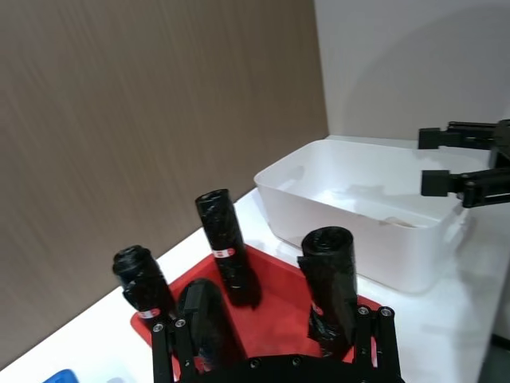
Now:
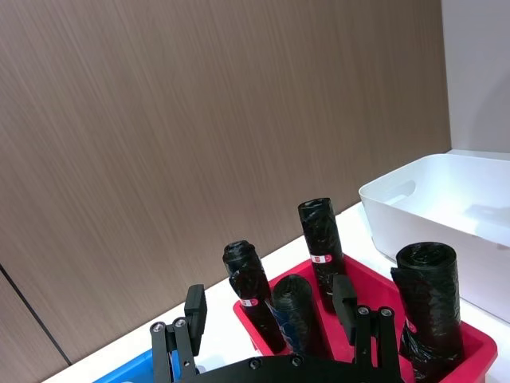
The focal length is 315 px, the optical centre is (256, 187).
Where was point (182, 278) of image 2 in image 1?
[62, 296]
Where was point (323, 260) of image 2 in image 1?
[226, 254]
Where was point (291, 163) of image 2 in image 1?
[182, 153]
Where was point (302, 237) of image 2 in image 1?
[199, 230]
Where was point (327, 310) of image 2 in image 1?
[234, 304]
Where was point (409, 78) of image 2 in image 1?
[292, 68]
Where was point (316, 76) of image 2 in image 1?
[204, 61]
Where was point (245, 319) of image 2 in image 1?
[146, 332]
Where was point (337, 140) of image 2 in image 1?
[229, 127]
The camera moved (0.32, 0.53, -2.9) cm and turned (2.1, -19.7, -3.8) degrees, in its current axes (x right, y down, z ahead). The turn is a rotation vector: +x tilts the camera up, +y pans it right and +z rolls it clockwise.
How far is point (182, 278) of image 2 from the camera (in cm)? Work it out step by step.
Match in image 1: (62, 296)
Lens distortion: small
Without the rotation = (62, 296) rotated by (-2.1, 19.7, 3.8) degrees = (182, 285)
Parallax in y = 285 - 278 = 7 px, too small to triangulate
Depth by eye ≈ 56.9 cm
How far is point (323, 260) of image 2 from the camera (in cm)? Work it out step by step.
Match in image 1: (226, 254)
Lens distortion: small
Without the rotation = (226, 254) rotated by (-2.1, 19.7, 3.8) degrees = (331, 270)
Parallax in y = 270 - 260 = 10 px
Pixels from centre = 270 - 187 = 83 px
Depth = (focal length · move down - pixels from centre · move ahead) / parallax = (315 · 0.53 - 83 · (-2.9)) / 10 = (166.95 - (-240.7)) / 10 = 407.65 / 10 = 40.8 cm
